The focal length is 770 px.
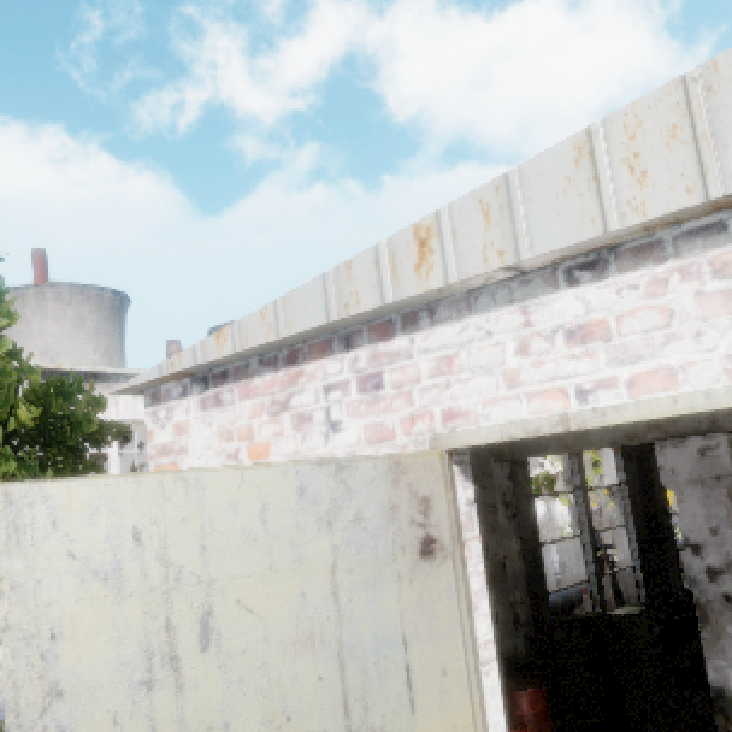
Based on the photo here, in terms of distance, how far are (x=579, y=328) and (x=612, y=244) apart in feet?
1.72

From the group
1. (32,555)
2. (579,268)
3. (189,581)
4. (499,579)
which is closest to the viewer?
(32,555)

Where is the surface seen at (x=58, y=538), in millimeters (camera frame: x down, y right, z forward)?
(901, -1609, 3900)

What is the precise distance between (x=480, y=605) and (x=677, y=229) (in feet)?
8.83

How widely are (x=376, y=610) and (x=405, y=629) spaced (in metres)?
0.24

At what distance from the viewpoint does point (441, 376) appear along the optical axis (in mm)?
5328

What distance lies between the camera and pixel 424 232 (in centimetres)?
518

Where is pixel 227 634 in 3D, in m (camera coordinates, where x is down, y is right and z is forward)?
(1.50, -0.79, 4.24)

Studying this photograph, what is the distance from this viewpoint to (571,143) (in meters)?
4.55

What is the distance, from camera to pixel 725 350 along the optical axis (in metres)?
4.19

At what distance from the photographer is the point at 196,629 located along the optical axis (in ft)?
13.6

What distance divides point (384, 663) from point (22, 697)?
2062 millimetres

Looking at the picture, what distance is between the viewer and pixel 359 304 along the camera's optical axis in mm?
5514

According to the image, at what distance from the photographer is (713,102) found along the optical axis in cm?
407

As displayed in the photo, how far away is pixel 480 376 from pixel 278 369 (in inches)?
76.4

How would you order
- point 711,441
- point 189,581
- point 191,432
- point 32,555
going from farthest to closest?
1. point 711,441
2. point 191,432
3. point 189,581
4. point 32,555

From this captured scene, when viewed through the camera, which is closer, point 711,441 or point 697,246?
point 697,246

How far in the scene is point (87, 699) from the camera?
3.82 m

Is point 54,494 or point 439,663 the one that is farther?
point 439,663

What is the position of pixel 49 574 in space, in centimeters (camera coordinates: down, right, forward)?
(108, -164, 385)

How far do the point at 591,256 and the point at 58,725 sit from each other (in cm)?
389

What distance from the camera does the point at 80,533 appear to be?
3962 millimetres

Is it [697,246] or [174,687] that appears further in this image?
[697,246]
